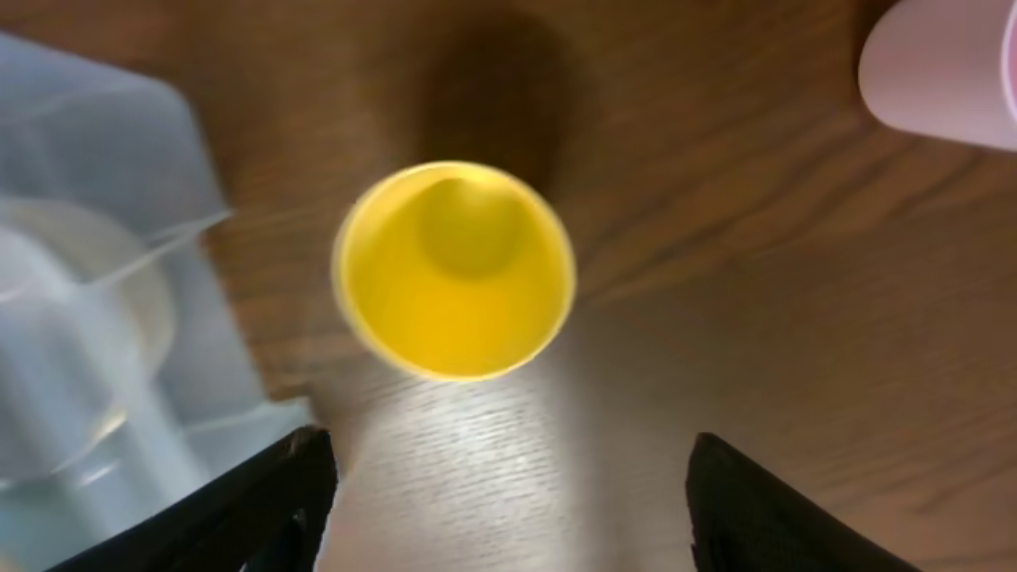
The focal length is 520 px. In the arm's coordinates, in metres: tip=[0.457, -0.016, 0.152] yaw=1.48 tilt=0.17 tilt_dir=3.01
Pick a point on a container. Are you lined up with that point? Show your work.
Container: at (96, 191)
Going straight down, the gripper lands at: (503, 278)
Error right in the image: about -0.191 m
Error up in the image: about 0.038 m
Image right, in the arm's axes = (cos(yaw), sin(yaw)) = (cos(1.48), sin(1.48)) = (0.091, 0.996)
Image up, in the arm's axes = (-sin(yaw), cos(yaw)) = (-0.996, 0.091)
Move = error right * image right + error up * image up = -0.191 * (0.091, 0.996) + 0.038 * (-0.996, 0.091) = (-0.055, -0.187) m
Goal = tip + move = (0.457, -0.016) + (-0.055, -0.187) = (0.402, -0.203) m
Distance to move = sqrt((-0.055)^2 + (-0.187)^2) = 0.195 m
Lined up (within 0.02 m)? 0.195 >= 0.02, so no
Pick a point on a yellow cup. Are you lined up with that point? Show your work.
Yellow cup: at (453, 269)
Going straight down, the gripper lands at: (503, 278)
Error right in the image: about -0.024 m
Error up in the image: about 0.001 m
Image right, in the arm's axes = (cos(yaw), sin(yaw)) = (cos(1.48), sin(1.48)) = (0.091, 0.996)
Image up, in the arm's axes = (-sin(yaw), cos(yaw)) = (-0.996, 0.091)
Move = error right * image right + error up * image up = -0.024 * (0.091, 0.996) + 0.001 * (-0.996, 0.091) = (-0.003, -0.024) m
Goal = tip + move = (0.457, -0.016) + (-0.003, -0.024) = (0.454, -0.040) m
Distance to move = sqrt((-0.003)^2 + (-0.024)^2) = 0.024 m
Lined up (within 0.02 m)? 0.024 >= 0.02, so no
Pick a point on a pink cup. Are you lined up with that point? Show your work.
Pink cup: at (946, 72)
Going straight down, the gripper lands at: (503, 278)
Error right in the image: about 0.149 m
Error up in the image: about 0.084 m
Image right, in the arm's axes = (cos(yaw), sin(yaw)) = (cos(1.48), sin(1.48)) = (0.091, 0.996)
Image up, in the arm's axes = (-sin(yaw), cos(yaw)) = (-0.996, 0.091)
Move = error right * image right + error up * image up = 0.149 * (0.091, 0.996) + 0.084 * (-0.996, 0.091) = (-0.070, 0.156) m
Goal = tip + move = (0.457, -0.016) + (-0.070, 0.156) = (0.387, 0.140) m
Distance to move = sqrt((-0.070)^2 + 0.156^2) = 0.171 m
Lined up (within 0.02 m)? 0.171 >= 0.02, so no
